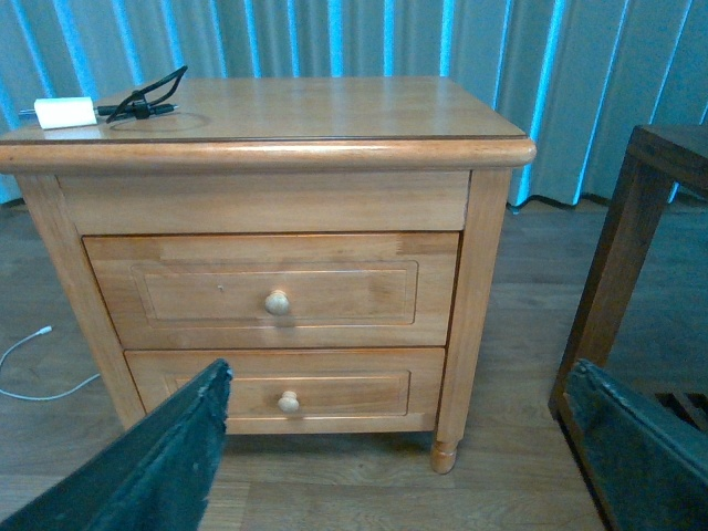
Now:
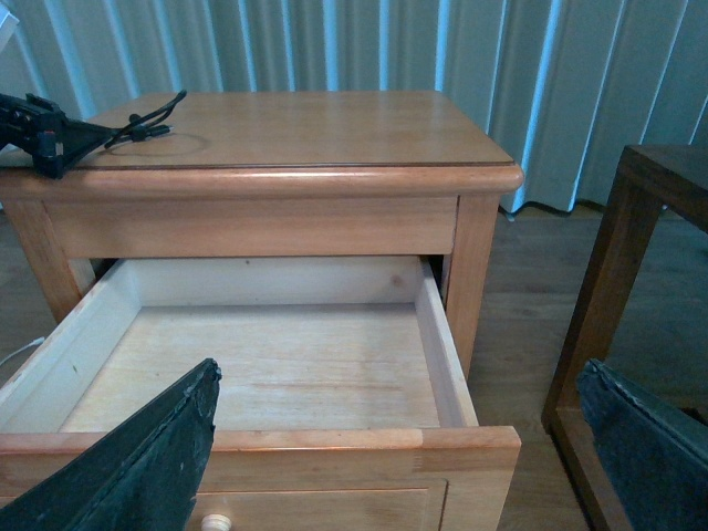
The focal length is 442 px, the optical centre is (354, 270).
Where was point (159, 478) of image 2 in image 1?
on the gripper
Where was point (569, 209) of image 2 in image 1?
[573, 203]
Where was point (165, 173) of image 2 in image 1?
[178, 146]
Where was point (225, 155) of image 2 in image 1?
[237, 130]
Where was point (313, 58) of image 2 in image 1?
[318, 50]
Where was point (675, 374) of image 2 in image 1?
[682, 362]
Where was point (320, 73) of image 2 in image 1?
[324, 65]
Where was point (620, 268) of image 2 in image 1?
[628, 250]
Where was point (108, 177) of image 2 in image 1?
[122, 150]
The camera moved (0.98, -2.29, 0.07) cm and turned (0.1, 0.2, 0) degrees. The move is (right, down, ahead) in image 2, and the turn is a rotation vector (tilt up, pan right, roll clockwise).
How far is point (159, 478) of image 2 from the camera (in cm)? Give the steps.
Match in image 1: it moves with the camera, so can't triangulate
Depth by eye ≈ 7.2 cm
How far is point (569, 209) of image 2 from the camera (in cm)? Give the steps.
Match in image 1: (573, 203)
Lens distortion: small
Without the rotation = (573, 203) rotated by (-0.1, -0.2, 0) degrees = (571, 204)
Parallax in y = 204 - 209 = -5 px, too small to triangulate
Depth by eye ≈ 155.4 cm
